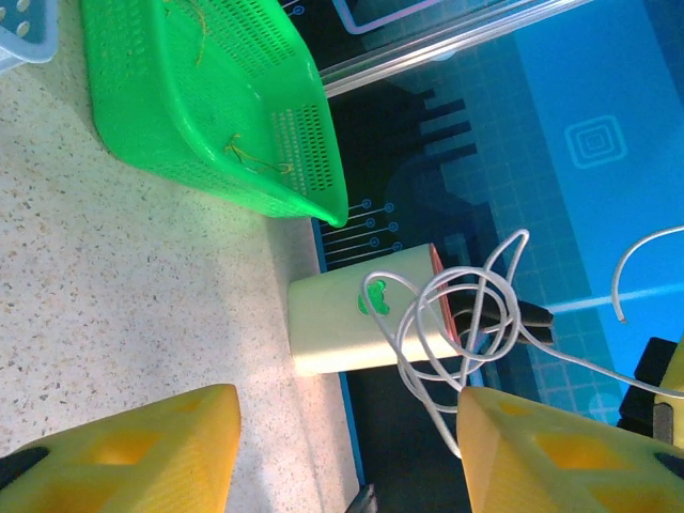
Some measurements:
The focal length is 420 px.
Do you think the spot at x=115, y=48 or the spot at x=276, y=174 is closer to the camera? spot at x=115, y=48
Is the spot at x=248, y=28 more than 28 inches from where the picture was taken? no
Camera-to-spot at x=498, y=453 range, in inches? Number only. 2.8
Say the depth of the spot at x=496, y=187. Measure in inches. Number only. 27.4
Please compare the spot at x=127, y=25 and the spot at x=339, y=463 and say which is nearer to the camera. spot at x=127, y=25
